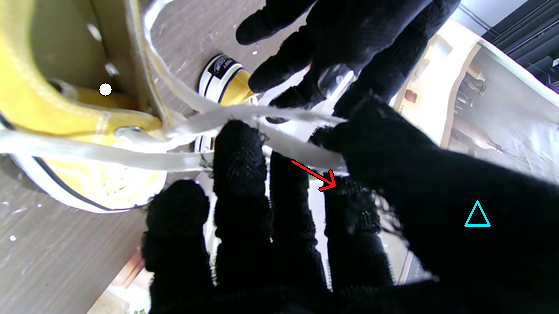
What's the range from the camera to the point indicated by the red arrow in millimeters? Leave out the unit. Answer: 120
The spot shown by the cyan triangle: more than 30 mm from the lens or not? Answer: Yep
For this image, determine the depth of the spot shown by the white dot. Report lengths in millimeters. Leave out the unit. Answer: 141
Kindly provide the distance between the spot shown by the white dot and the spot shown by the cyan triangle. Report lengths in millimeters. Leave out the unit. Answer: 180
